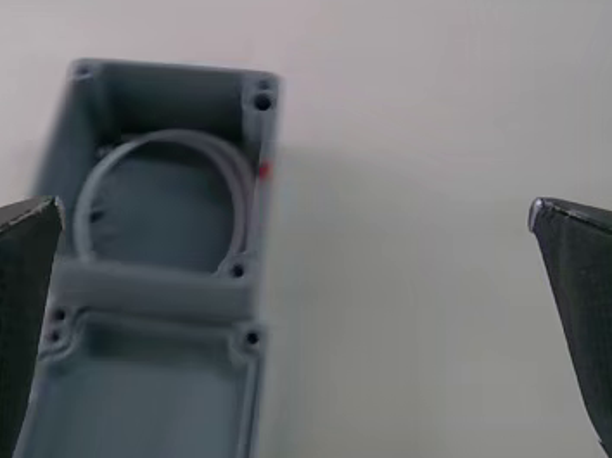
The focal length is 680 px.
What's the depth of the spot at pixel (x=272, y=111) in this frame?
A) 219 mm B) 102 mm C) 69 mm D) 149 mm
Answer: A
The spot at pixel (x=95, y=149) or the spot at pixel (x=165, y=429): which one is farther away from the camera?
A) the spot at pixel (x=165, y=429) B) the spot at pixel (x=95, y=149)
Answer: B
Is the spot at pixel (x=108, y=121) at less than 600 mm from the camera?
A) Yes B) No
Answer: A
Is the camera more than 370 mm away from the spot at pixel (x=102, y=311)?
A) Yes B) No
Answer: B
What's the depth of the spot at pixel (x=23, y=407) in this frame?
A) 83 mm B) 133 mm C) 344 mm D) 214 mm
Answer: A
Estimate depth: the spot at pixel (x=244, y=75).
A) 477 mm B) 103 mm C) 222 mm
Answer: C
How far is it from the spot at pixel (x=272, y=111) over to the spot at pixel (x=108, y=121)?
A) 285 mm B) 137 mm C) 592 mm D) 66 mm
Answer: D
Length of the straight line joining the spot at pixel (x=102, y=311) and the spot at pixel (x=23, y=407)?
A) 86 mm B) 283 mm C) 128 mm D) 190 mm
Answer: C
